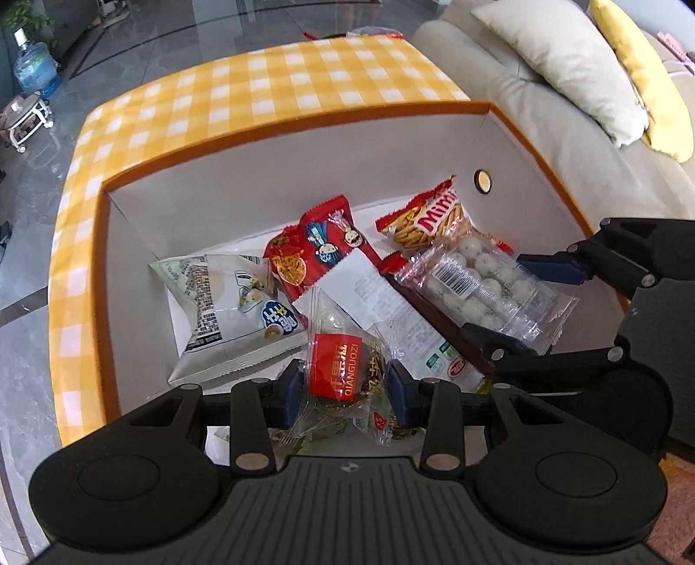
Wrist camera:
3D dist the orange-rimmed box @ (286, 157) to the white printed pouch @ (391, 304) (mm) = 123
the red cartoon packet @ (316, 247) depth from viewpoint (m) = 0.23
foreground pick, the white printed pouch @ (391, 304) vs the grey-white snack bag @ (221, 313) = grey-white snack bag
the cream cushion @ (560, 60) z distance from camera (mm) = 390
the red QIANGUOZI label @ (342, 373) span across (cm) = 2
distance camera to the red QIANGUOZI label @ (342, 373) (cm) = 12
